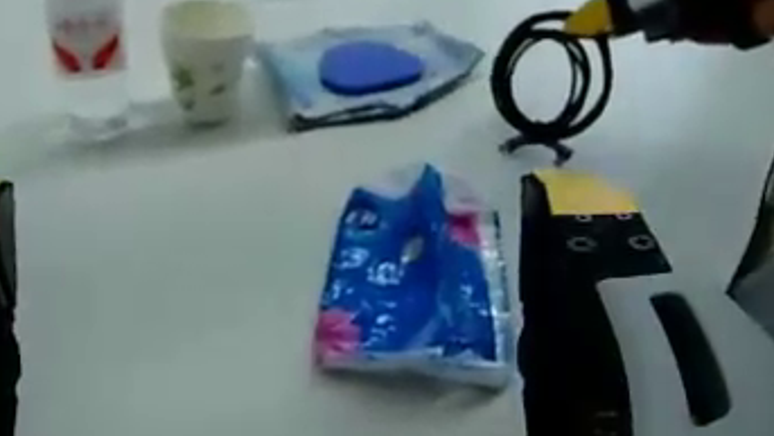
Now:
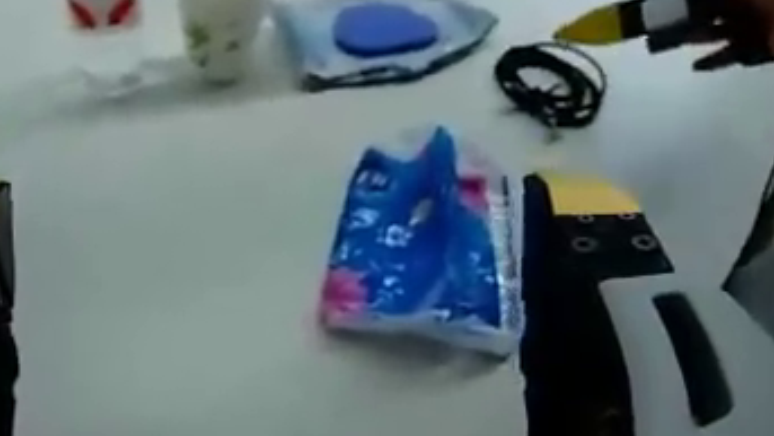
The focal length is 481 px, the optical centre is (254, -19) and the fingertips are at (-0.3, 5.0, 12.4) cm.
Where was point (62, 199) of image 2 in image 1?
[53, 242]
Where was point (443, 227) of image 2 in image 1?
[435, 264]
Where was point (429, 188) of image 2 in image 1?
[419, 226]
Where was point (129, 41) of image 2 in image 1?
[115, 85]
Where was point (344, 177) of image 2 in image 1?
[332, 217]
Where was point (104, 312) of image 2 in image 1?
[99, 355]
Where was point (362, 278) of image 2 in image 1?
[354, 318]
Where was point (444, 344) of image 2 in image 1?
[440, 380]
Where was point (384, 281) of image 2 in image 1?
[377, 319]
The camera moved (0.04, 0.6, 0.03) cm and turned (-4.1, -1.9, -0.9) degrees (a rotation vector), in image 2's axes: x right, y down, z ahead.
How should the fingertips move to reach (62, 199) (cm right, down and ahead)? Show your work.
In image 1: (53, 242)
Lens distortion: too large to triangulate
Depth ≈ 25.2 cm
Right of the camera ≈ -11.7 cm
Down from the camera ≈ 13.2 cm
Offset = (right, down, depth) - fingertips = (-11.7, 13.2, 25.2) - (-0.3, 5.0, 12.4) = (-11.4, 8.2, 12.8) cm
Between the fingers? no
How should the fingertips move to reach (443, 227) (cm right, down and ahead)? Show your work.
In image 1: (435, 264)
Lens distortion: too large to triangulate
Depth ≈ 22.6 cm
Right of the camera ≈ 10.4 cm
Down from the camera ≈ 13.5 cm
Offset = (right, down, depth) - fingertips = (10.4, 13.5, 22.6) - (-0.3, 5.0, 12.4) = (10.7, 8.5, 10.2) cm
Between the fingers? no
